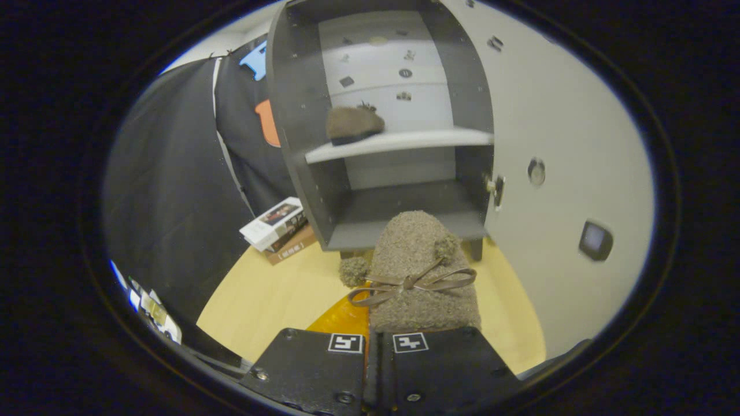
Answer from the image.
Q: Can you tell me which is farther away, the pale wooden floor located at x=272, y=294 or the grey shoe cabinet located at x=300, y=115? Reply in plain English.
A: The pale wooden floor, I'd say.
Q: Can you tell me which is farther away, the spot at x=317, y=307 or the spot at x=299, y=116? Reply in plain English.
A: The spot at x=317, y=307, I'd say.
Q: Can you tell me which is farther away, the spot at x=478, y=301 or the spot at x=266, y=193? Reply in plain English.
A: The spot at x=266, y=193, I'd say.
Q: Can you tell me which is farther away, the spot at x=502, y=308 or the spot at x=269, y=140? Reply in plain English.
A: The spot at x=269, y=140, I'd say.
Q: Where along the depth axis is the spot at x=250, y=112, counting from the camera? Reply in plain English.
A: Roughly 24.7 inches.
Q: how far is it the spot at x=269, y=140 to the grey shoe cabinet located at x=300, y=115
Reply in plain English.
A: That's roughly 21.6 inches.
